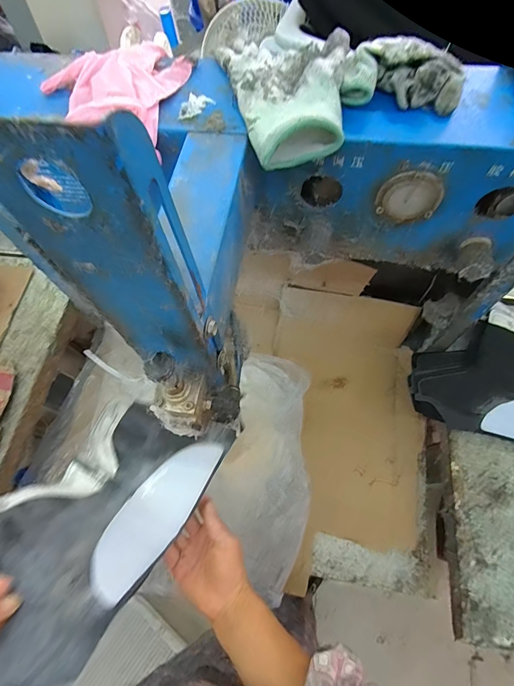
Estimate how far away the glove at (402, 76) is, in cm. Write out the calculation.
Opposite edges: (343, 66), (465, 81)
Real size ≈ 10.2 cm
Size in pixels = √((465 - 343)² + (81 - 66)²) = 123 px
Focal length ≈ 350 px
Distance from the camera = focal length · real size / size in pixels = 350 · 10.2 / 123 = 29.0 cm
